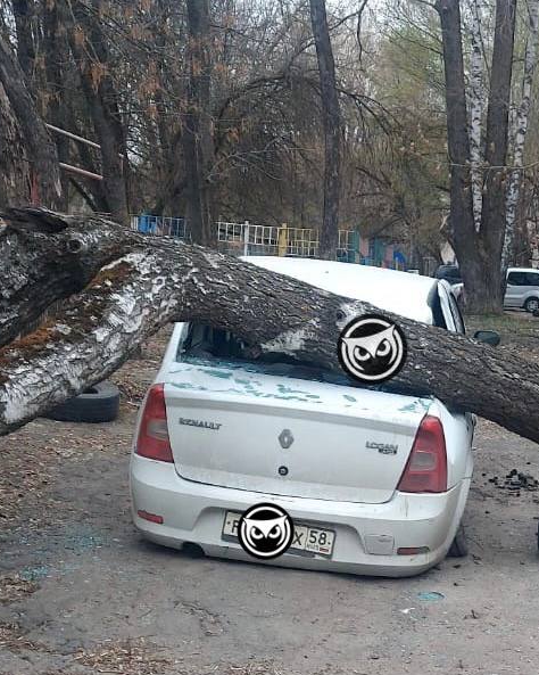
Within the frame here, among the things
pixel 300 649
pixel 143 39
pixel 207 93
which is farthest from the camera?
pixel 207 93

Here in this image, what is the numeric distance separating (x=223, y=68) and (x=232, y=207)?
14934 millimetres

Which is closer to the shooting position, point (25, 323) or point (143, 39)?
point (25, 323)

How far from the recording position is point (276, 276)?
22.4 ft

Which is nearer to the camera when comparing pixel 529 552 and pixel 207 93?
pixel 529 552

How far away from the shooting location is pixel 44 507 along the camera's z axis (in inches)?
301

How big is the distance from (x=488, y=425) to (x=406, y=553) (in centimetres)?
675

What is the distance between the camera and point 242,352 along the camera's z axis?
7044mm

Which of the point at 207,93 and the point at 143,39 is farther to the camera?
the point at 207,93

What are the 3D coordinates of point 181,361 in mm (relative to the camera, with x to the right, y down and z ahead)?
(-493, 136, 6792)

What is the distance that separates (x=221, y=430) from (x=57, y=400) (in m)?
1.11

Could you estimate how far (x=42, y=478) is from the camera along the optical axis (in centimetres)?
848

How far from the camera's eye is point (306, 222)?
1512 inches

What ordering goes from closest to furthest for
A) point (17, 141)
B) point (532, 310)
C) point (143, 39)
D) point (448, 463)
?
point (448, 463) < point (17, 141) < point (143, 39) < point (532, 310)

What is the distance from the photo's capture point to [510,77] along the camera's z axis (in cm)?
2629

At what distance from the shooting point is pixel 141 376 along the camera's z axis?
14.1 meters

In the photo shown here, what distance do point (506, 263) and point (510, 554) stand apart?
38.4 m

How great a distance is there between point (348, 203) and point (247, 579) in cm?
3891

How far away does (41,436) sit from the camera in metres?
10.0

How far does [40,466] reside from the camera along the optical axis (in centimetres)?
889

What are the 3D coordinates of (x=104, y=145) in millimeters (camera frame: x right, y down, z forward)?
(-2419, -2817, 18032)

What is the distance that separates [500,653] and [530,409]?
7.85 ft

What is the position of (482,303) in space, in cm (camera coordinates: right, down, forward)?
(502, -81, 2799)
